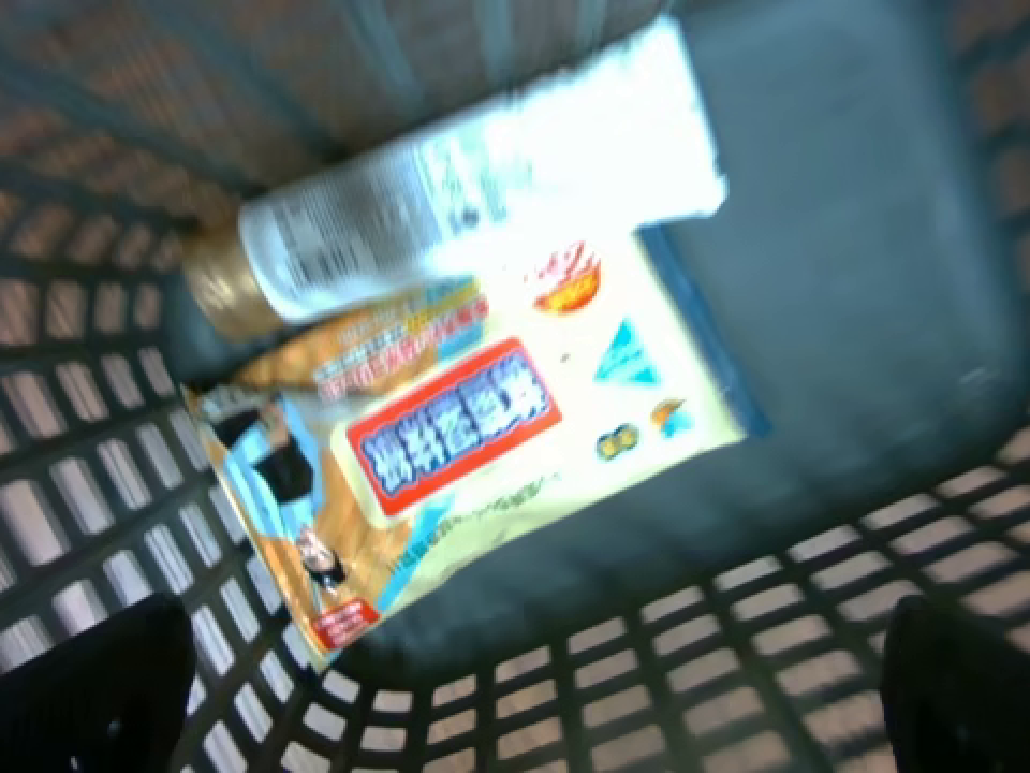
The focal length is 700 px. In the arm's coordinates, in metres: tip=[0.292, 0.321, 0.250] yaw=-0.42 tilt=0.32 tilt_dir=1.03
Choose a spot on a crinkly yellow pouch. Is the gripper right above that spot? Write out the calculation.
Crinkly yellow pouch: pixel (477, 404)
Where the gripper would land: (504, 406)
Error right in the image ≈ -0.011 m
Error up in the image ≈ 0.000 m
Image right, in the arm's axes = (cos(yaw), sin(yaw)) = (cos(-0.42), sin(-0.42)) = (0.913, -0.408)
Image up, in the arm's axes = (-sin(yaw), cos(yaw)) = (0.408, 0.913)
Move = error right × image right + error up × image up = -0.011 × (0.913, -0.408) + 0.000 × (0.408, 0.913) = (-0.010, 0.004) m
Target = tip + move = (0.292, 0.321) + (-0.010, 0.004) = (0.282, 0.325) m
Length of the move = √((-0.010)² + 0.004²) = 0.011 m
Lined up (within 0.02 m)? 0.011 < 0.02, so yes
